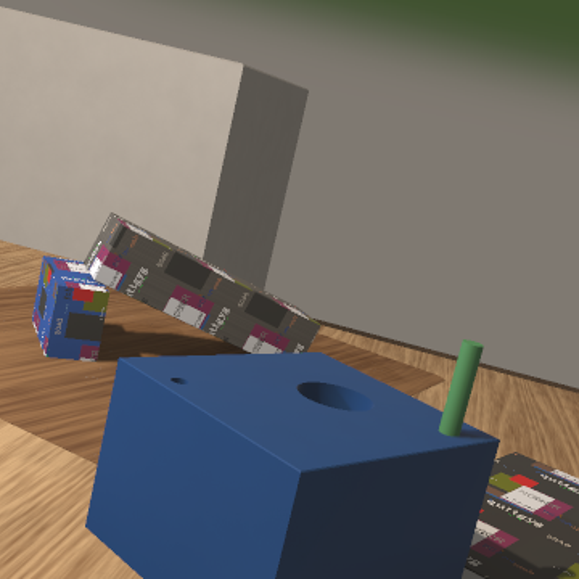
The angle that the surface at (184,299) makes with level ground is 90°.
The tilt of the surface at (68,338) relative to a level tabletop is 90°.
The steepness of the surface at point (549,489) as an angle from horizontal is 0°.
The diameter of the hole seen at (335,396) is 35 mm.
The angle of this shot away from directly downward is 79°.
